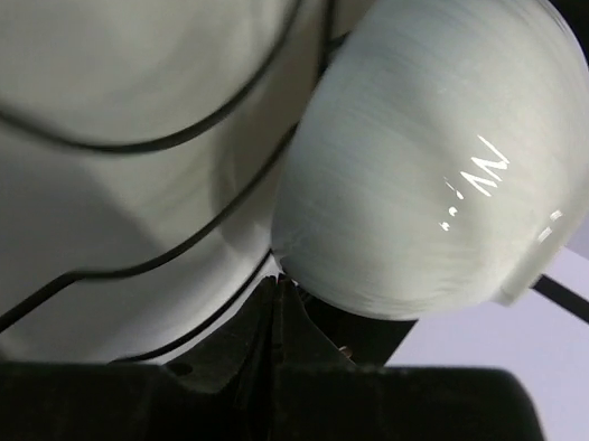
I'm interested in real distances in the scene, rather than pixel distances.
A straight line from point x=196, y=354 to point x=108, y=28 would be 0.06 metres long.
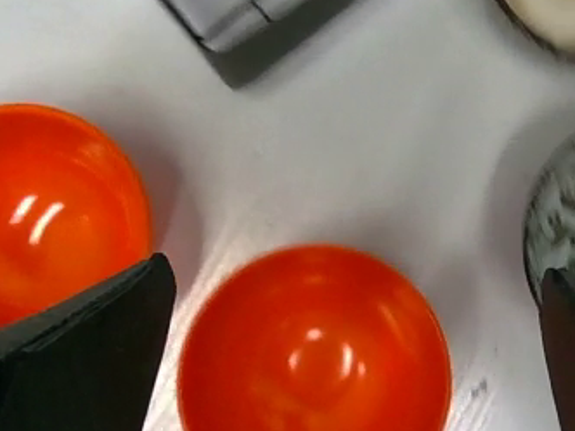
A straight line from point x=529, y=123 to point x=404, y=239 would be 0.09 metres long.
